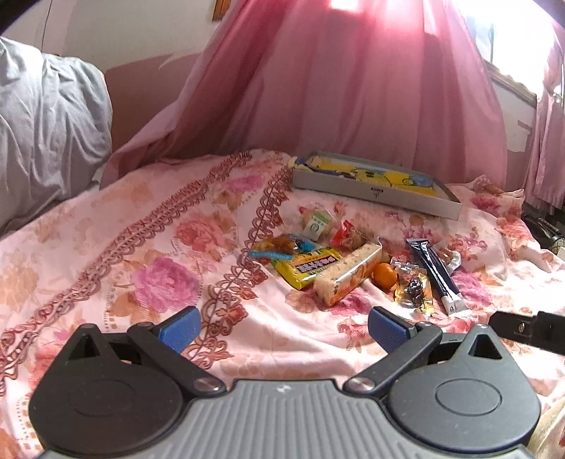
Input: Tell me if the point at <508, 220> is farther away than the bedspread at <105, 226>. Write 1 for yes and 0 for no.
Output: 1
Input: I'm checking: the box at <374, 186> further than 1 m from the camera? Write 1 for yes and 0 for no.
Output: 0
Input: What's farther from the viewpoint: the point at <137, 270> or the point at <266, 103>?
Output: the point at <266, 103>
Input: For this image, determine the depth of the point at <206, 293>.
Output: approx. 0.256 m
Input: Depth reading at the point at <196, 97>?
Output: approx. 0.562 m
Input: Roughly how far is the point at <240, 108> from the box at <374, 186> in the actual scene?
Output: approx. 0.469 m
